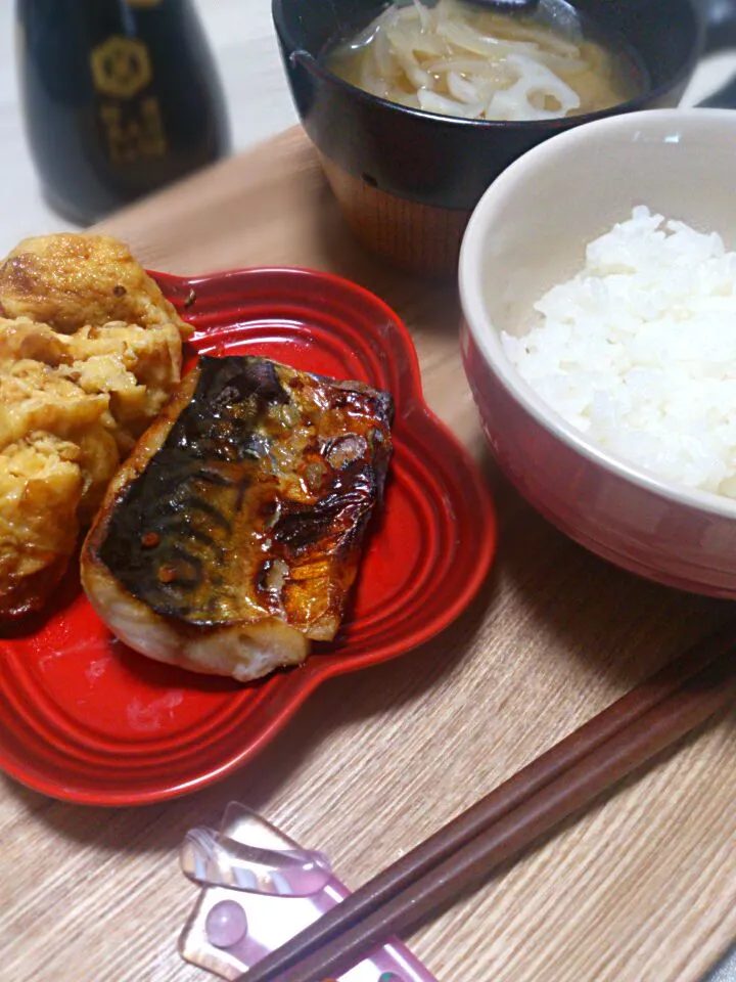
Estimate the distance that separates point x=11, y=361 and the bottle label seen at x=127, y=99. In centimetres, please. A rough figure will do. 14
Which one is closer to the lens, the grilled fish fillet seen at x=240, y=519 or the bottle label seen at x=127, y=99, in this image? grilled fish fillet
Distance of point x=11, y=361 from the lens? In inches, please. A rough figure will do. 14
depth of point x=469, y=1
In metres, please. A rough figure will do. 0.45
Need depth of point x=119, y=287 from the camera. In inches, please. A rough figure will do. 15
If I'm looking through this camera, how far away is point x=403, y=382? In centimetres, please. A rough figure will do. 40
